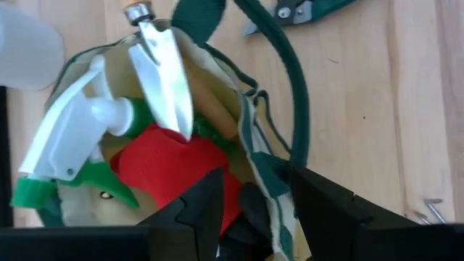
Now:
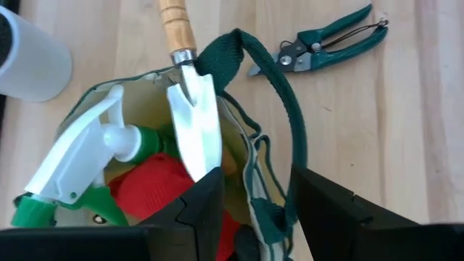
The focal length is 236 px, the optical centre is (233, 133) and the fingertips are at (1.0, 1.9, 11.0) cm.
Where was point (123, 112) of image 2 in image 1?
[109, 84]
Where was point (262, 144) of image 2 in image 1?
[261, 100]
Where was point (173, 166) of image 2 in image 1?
[170, 137]
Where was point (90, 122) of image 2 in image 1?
[74, 96]
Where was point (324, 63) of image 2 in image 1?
[327, 10]
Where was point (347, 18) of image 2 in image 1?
out of view
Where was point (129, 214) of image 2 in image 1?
[133, 187]
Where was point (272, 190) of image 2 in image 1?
[275, 143]
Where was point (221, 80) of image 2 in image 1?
[202, 31]
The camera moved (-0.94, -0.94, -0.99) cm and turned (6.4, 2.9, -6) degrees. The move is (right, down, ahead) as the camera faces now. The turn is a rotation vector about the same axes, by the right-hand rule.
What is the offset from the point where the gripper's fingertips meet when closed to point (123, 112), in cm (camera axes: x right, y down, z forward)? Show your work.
In image 1: (109, 84)
Lens distortion: small
With the camera's turn undone = (109, 84) rotated by (-6.4, -2.9, 6) degrees = (101, 97)
Disparity in x = 101 - 123 = -22 px
Pixels from centre = 101 - 233 = -132 px
Depth = (focal length * move right - pixels from centre * move ahead) / disparity = (236 * (-0.94) - (-132) * (-0.99)) / (-22) = (-221.84 - 130.68) / (-22) = -352.52 / (-22) = 16.0 cm
Right of the camera = (x - centre x) * depth / focal length = (123 - 233) * 16.0 / 236 = -7.5 cm
Down from the camera = (y - centre y) * depth / focal length = (112 - 133) * 16.0 / 236 = -1.4 cm
From the fingertips = (right, down, depth) - fingertips = (-7.5, -1.4, 16.0) - (1.0, 1.9, 11.0) = (-8.5, -3.3, 5.0) cm
Between the fingers? no
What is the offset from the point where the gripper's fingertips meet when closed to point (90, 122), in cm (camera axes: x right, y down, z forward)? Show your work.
In image 1: (74, 96)
Lens distortion: small
With the camera's turn undone = (74, 96) rotated by (-6.4, -2.9, 6) degrees = (62, 104)
Disparity in x = 62 - 90 = -28 px
Pixels from centre = 62 - 233 = -171 px
Depth = (focal length * move right - pixels from centre * move ahead) / disparity = (236 * (-0.94) - (-171) * (-0.99)) / (-28) = (-221.84 - 169.29) / (-28) = -391.13 / (-28) = 14.0 cm
Right of the camera = (x - centre x) * depth / focal length = (90 - 233) * 14.0 / 236 = -8.5 cm
Down from the camera = (y - centre y) * depth / focal length = (122 - 133) * 14.0 / 236 = -0.7 cm
From the fingertips = (right, down, depth) - fingertips = (-8.5, -0.7, 14.0) - (1.0, 1.9, 11.0) = (-9.5, -2.6, 3.0) cm
Between the fingers? no
